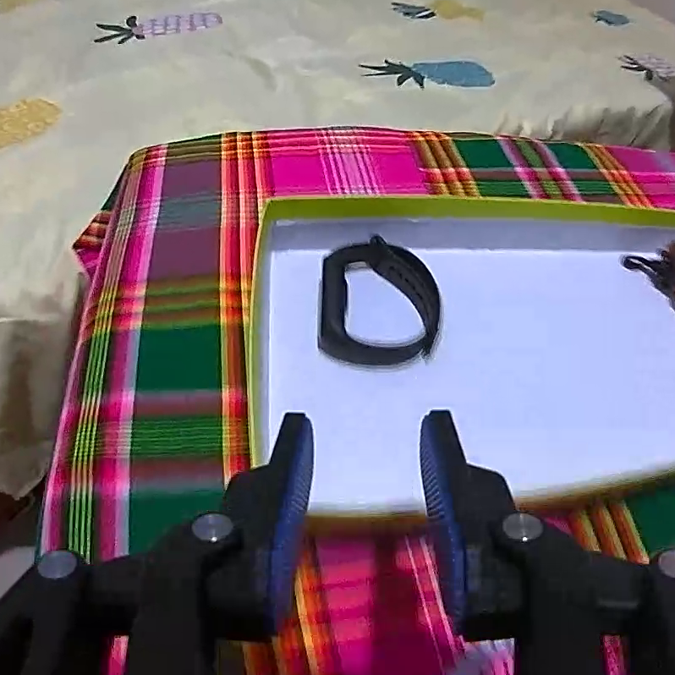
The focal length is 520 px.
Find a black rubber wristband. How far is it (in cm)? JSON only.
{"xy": [397, 266], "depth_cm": 24.9}
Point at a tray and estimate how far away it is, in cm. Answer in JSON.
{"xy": [571, 377], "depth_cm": 22.8}
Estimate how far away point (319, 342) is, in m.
0.224
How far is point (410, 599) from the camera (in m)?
0.158
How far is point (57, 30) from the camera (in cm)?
65.8
